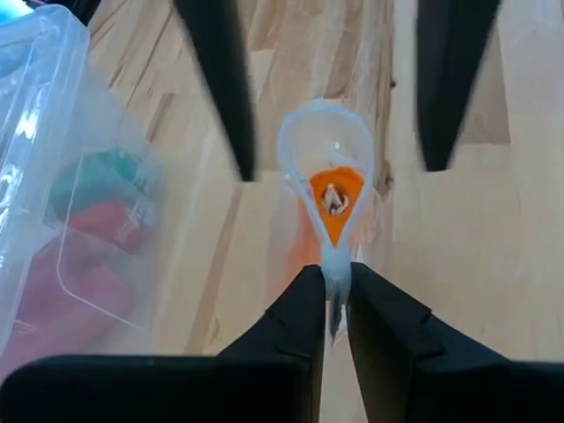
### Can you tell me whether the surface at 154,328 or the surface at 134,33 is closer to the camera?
the surface at 154,328

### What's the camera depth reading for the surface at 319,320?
72 mm

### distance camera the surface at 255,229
329 mm

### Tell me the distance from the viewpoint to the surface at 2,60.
273 mm

